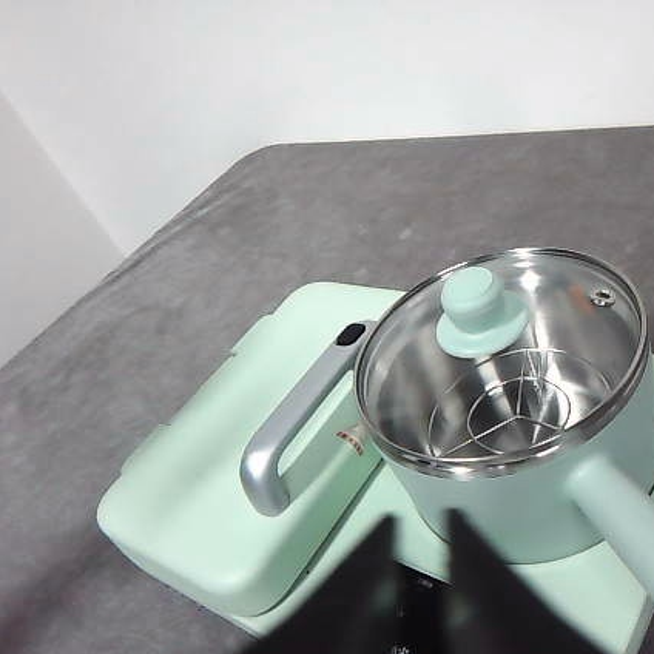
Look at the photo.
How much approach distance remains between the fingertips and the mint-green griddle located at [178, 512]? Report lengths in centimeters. 27.0cm.
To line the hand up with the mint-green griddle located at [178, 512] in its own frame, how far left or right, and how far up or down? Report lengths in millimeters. Left: 150mm / down: 170mm.
